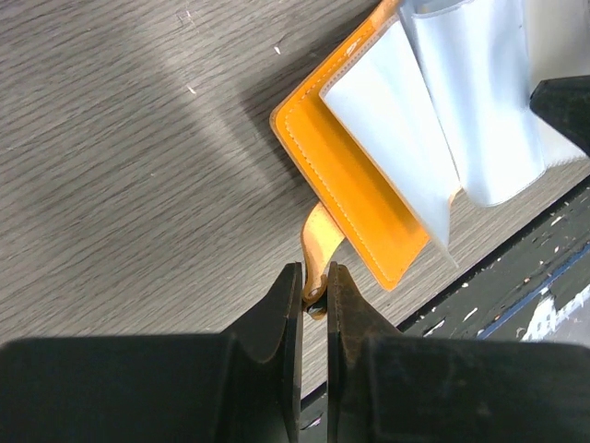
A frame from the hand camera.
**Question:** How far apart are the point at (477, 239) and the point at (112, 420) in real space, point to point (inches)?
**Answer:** Straight line: 9.8 in.

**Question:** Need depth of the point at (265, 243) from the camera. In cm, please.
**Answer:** Estimated at 17.7 cm.

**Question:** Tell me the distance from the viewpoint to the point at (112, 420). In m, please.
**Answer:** Depth: 0.031 m.

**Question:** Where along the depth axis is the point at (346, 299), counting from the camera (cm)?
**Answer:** The camera is 10.4 cm from the point at (346, 299).

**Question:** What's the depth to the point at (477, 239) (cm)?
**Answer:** Roughly 24.2 cm from the viewpoint.

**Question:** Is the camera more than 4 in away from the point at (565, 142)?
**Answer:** yes

